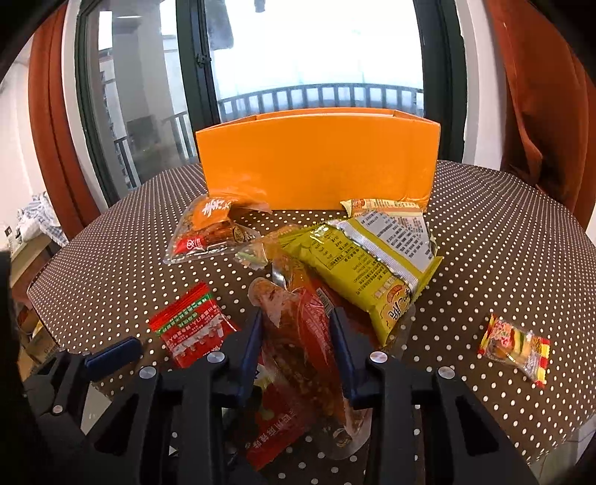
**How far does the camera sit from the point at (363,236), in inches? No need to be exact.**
The camera sees the point at (363,236) at a depth of 6 in.

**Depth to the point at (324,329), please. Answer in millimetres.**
Along the camera's viewing axis, the point at (324,329) is 108 mm out.

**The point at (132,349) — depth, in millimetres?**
The point at (132,349) lies at roughly 131 mm from the camera.

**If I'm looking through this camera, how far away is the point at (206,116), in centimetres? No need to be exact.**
From the lens, the point at (206,116) is about 64 cm away.

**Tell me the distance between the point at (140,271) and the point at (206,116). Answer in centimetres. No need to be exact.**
Straight-line distance, the point at (140,271) to the point at (206,116): 66 cm.

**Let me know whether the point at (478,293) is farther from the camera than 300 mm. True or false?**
false

